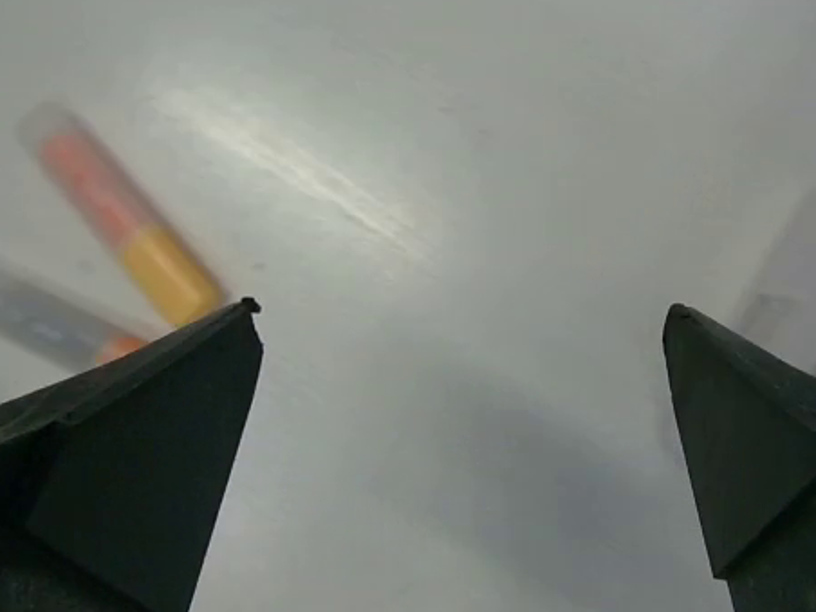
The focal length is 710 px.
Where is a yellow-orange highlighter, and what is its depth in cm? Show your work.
Position in the image: (176, 282)
Endpoints: (96, 232), (143, 195)
Apparent span = √((143 - 96)² + (232 - 195)²) = 60 px
Actual span ≈ 2.6 cm
Depth = focal length × actual span / apparent span = 710 × 2.6 / 60 = 30.8 cm
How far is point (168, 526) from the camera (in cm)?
10.8
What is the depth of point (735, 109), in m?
0.321
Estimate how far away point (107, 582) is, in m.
0.091
